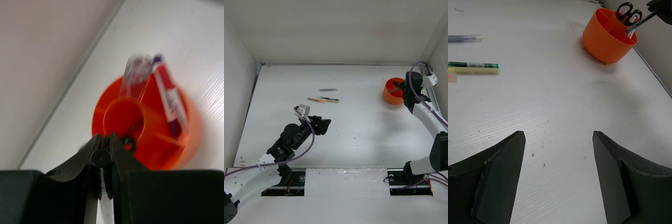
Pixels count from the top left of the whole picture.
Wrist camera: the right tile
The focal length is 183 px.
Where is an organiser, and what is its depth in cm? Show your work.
Position in the image: (606, 39)
Edge pixels: (590, 19), (625, 54)
Apparent size = sqrt((625 - 590)**2 + (54 - 19)**2) = 49 px
Real size ~ 13.8 cm
Depth = focal length * real size / apparent size = 183 * 13.8 / 49 = 51.5 cm
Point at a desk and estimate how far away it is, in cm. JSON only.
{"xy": [555, 93], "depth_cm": 41.7}
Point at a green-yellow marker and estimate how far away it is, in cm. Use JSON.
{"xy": [466, 67], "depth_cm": 33.8}
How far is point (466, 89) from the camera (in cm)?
32.6
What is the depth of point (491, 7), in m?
0.47
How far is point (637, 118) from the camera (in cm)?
51.0
